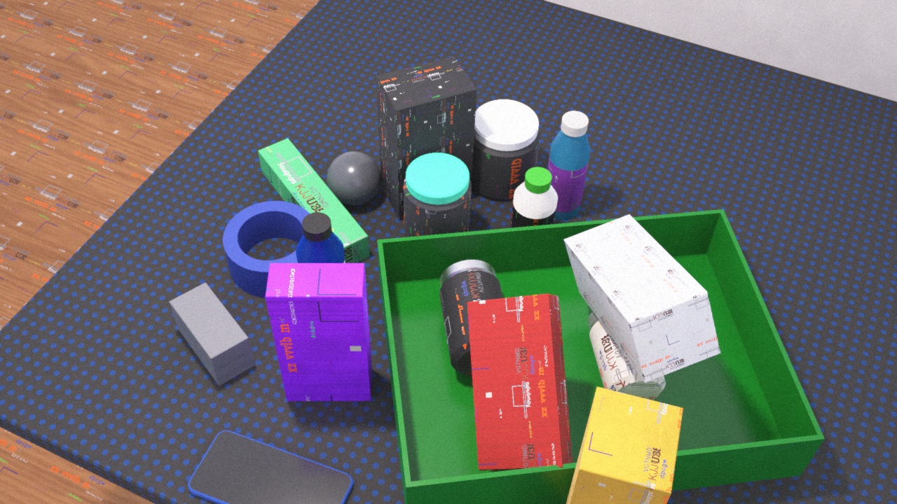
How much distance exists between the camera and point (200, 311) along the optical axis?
1.003 m

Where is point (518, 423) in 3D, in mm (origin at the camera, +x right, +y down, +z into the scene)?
(66, 163, 889)

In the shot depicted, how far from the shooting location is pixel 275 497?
3.003 feet

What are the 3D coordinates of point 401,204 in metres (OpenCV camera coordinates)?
(-0.057, -0.058, 1.143)

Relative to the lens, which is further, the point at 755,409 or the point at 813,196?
the point at 813,196

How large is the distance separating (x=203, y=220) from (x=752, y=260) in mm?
671

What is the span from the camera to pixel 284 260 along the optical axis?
41.61 inches

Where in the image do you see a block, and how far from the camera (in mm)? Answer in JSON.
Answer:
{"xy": [212, 333], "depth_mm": 985}

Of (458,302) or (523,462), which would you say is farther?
(458,302)

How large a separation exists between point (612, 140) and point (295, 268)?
55.8cm

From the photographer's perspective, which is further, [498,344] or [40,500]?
[40,500]

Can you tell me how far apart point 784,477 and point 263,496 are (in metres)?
0.520

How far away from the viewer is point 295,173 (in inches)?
45.67

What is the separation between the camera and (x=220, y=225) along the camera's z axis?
1.154 metres

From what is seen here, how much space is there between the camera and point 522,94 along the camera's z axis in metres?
1.325

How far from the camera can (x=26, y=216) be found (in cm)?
205.8

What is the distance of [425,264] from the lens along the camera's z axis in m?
1.081

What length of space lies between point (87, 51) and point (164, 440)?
5.761 feet
